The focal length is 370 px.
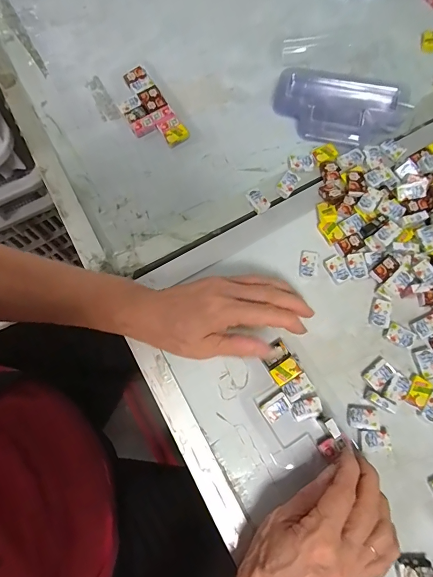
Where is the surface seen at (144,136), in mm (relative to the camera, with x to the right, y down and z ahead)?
(-83, -175, 422)

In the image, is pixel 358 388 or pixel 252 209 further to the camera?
pixel 252 209

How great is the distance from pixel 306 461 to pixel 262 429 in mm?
45

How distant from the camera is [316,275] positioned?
364mm

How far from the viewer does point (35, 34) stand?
0.484 meters

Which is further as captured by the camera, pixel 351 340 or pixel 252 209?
pixel 252 209

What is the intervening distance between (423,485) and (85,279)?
0.337 meters

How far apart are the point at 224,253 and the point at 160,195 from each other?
0.324ft

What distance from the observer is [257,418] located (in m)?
0.333

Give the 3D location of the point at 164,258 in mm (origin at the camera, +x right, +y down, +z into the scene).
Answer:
(-54, -31, 380)

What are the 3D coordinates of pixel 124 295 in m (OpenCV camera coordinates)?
(-0.076, 0.006, 0.305)

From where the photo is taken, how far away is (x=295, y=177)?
0.395 m

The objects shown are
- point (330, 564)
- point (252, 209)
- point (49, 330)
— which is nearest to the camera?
point (330, 564)

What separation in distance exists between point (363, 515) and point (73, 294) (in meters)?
0.275

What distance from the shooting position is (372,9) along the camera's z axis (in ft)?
1.558

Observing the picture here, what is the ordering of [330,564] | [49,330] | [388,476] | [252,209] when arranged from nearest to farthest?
1. [330,564]
2. [388,476]
3. [252,209]
4. [49,330]

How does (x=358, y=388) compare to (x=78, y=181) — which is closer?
(x=358, y=388)

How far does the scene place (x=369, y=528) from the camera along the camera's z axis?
0.264 meters

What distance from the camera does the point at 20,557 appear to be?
22.2cm

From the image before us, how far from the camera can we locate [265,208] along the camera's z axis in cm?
38.9

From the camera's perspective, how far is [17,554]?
22.1 cm

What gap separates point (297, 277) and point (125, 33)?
0.388 meters
